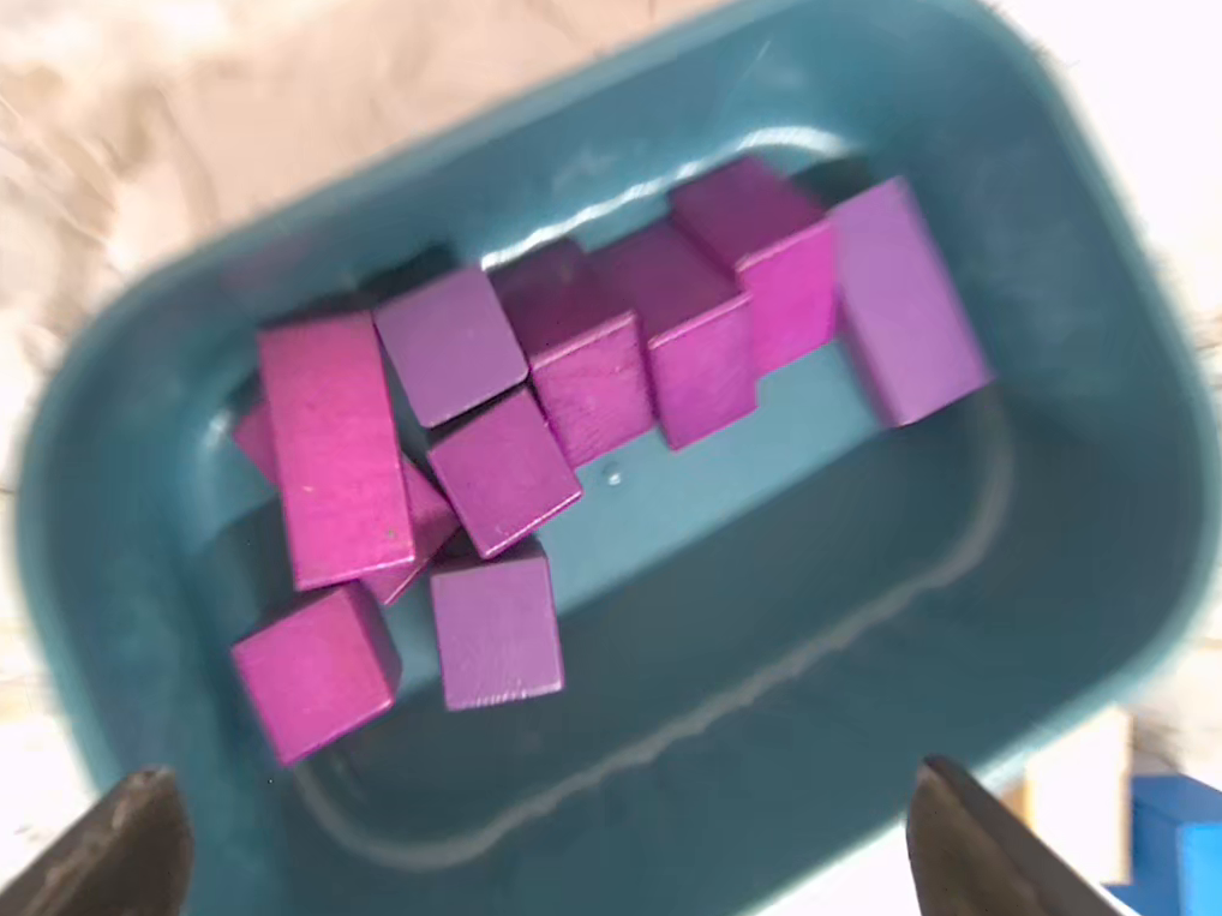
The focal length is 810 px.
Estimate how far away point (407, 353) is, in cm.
19.1
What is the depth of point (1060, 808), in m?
0.216
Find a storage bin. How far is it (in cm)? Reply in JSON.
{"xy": [780, 633], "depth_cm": 22.6}
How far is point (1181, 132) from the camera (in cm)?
25.3
